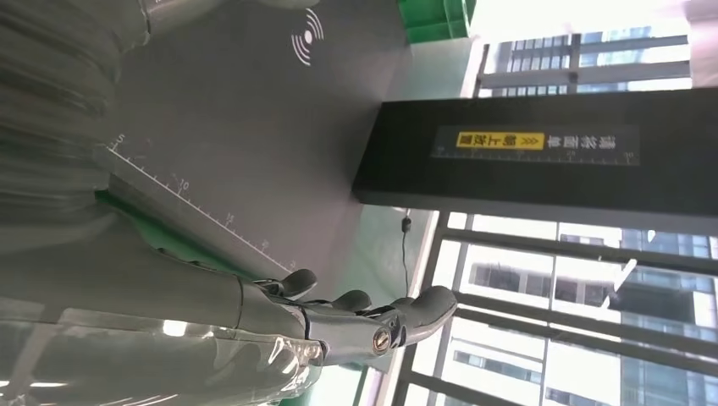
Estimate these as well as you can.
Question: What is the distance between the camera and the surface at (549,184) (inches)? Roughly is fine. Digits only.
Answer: 14

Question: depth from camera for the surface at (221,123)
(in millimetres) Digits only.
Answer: 271

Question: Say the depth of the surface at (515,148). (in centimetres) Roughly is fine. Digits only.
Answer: 39

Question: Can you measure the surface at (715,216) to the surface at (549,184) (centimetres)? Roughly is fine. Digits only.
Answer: 13

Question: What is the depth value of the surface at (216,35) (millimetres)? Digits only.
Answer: 259

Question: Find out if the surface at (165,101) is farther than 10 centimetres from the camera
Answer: Yes

